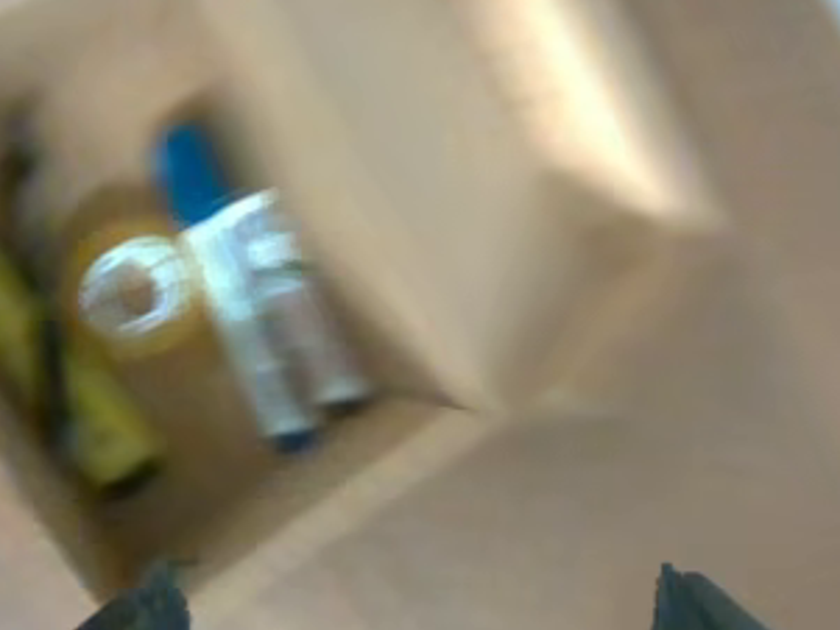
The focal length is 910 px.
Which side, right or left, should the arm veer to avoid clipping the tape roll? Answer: Right.
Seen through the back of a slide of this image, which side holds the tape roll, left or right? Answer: Right.
